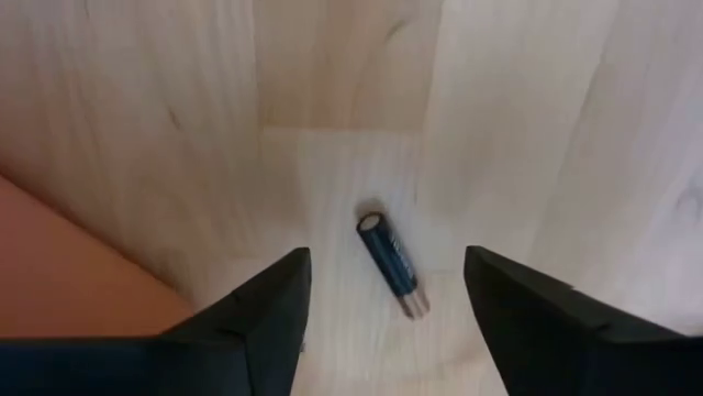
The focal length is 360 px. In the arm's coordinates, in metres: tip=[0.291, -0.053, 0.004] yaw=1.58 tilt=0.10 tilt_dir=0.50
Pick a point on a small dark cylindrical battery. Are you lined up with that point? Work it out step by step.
Small dark cylindrical battery: at (391, 264)
Spot straight below the gripper: (386, 255)
Offset right in the picture ≈ 0.002 m
Offset up in the picture ≈ -0.004 m
Picture right, in the arm's axes = (cos(yaw), sin(yaw)) = (cos(1.58), sin(1.58)) = (-0.009, 1.000)
Picture up, in the arm's axes = (-sin(yaw), cos(yaw)) = (-1.000, -0.009)
Move = offset right × picture right + offset up × picture up = 0.002 × (-0.009, 1.000) + (-0.004) × (-1.000, -0.009) = (0.004, 0.002) m
New position = tip + move = (0.291, -0.053) + (0.004, 0.002) = (0.295, -0.051) m
Distance to move = √(0.004² + 0.002²) = 0.004 m
Lined up (within 0.02 m)? 0.004 < 0.02, so yes
